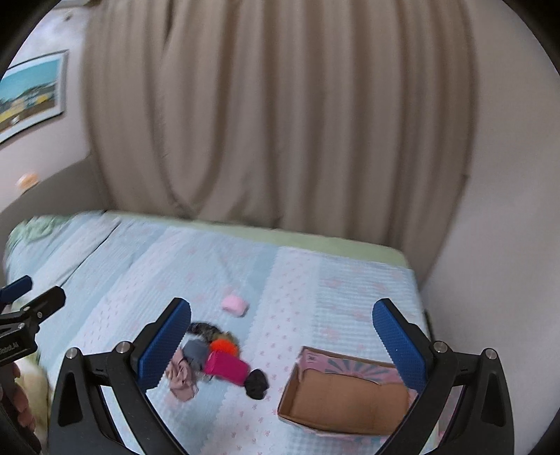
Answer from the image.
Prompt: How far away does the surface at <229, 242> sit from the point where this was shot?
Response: approximately 90.2 centimeters

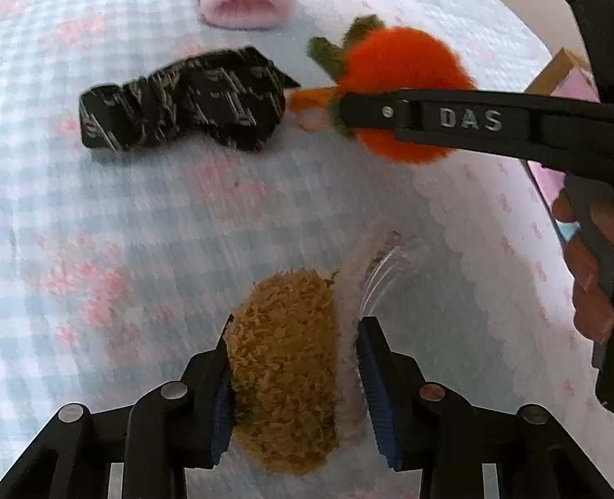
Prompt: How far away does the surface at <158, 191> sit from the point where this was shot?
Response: approximately 15.1 centimeters

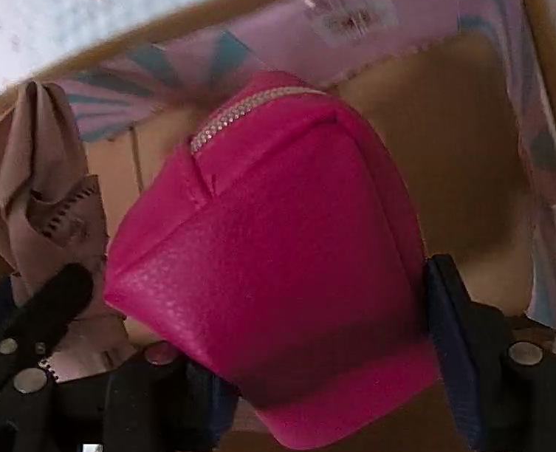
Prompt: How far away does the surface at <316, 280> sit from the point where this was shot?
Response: approximately 8.8 centimeters

